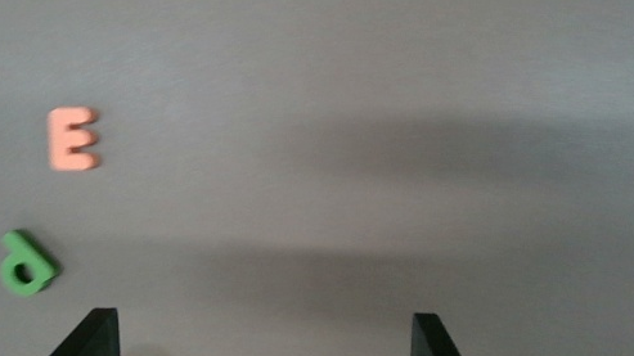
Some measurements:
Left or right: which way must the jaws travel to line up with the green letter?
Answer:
Left
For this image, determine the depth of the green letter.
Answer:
Around 10.4 inches
